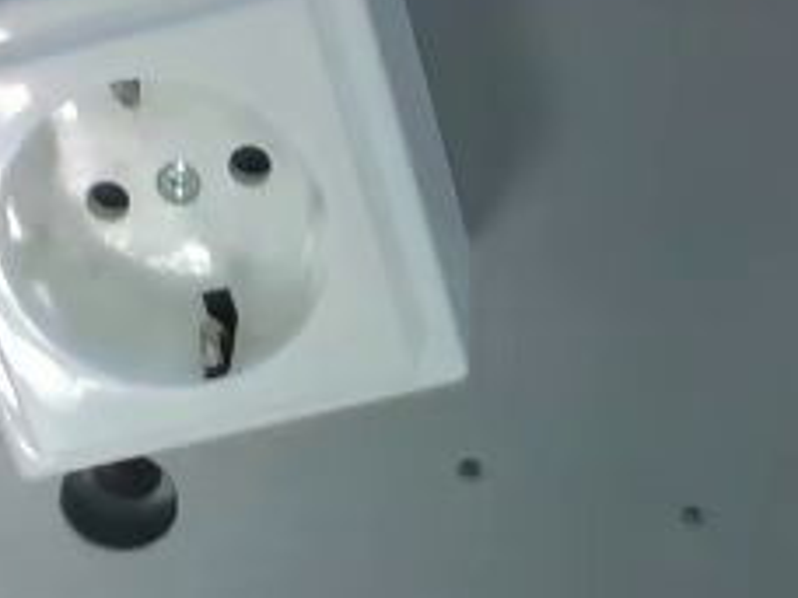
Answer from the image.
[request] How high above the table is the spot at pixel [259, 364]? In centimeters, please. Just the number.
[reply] 5.1
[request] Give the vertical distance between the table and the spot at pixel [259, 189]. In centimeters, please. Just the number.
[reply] 3.4
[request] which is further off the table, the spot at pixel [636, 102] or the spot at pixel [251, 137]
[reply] spot at pixel [251, 137]
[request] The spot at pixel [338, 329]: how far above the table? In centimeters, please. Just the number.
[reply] 5.2
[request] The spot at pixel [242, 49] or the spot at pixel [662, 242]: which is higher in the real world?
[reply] spot at pixel [242, 49]
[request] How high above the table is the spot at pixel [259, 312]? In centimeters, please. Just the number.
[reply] 4.1
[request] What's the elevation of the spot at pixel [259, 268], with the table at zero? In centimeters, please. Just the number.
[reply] 3.6
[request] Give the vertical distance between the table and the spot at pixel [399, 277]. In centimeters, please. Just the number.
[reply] 5.1
